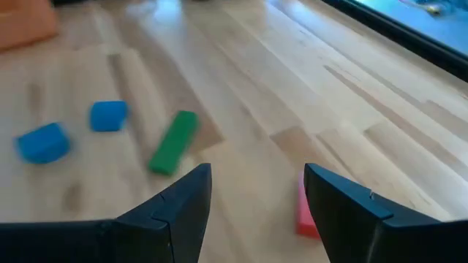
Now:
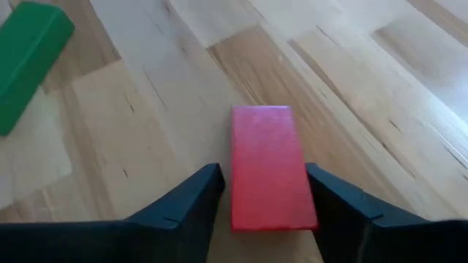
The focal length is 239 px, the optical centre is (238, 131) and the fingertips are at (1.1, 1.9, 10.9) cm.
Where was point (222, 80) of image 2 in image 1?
[280, 155]
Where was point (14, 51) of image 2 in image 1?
[179, 136]
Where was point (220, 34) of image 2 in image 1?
[277, 129]
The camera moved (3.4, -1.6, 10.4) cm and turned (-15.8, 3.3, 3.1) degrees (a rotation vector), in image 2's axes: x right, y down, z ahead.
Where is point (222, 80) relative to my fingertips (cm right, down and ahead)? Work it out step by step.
Match in image 1: (280, 155)
Lens distortion: small
With the camera's turn undone = (280, 155) rotated by (15.8, -3.3, -3.1) degrees = (266, 87)
Shift in x = 266 − 222 = 44 px
Pixels from centre = 266 − 238 = 28 px
Depth = (focal length × move right − pixels from centre × move ahead) / shift = (239 × 3.4 − 28 × 10.4) / 44 = (812.6 − 291.2) / 44 = 521.4 / 44 = 11.8 cm
Right of the camera = (x − centre x) × depth / focal length = (222 − 238) × 11.8 / 239 = -0.8 cm
Down from the camera = (y − centre y) × depth / focal length = (80 − 131) × 11.8 / 239 = -2.5 cm
From the fingertips = (right, down, depth) − fingertips = (-0.8, -2.5, 11.8) − (1.1, 1.9, 10.9) = (-1.9, -4.4, 0.9) cm
Is that point where the fingertips would close? no
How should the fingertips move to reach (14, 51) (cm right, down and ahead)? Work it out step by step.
Match in image 1: (179, 136)
Lens distortion: small
With the camera's turn undone = (179, 136) rotated by (15.8, -3.3, -3.1) degrees = (161, 72)
Shift in x = 161 − 14 = 147 px
Pixels from centre = 161 − 238 = -77 px
Depth = (focal length × move right − pixels from centre × move ahead) / shift = (239 × 3.4 − (-77) × 10.4) / 147 = (812.6 − (-800.8)) / 147 = 1613.4 / 147 = 11.0 cm
Right of the camera = (x − centre x) × depth / focal length = (14 − 238) × 11.0 / 239 = -10.3 cm
Down from the camera = (y − centre y) × depth / focal length = (51 − 131) × 11.0 / 239 = -3.7 cm
From the fingertips = (right, down, depth) − fingertips = (-10.3, -3.7, 11.0) − (1.1, 1.9, 10.9) = (-11.4, -5.6, 0.1) cm
Is that point where the fingertips would close? no
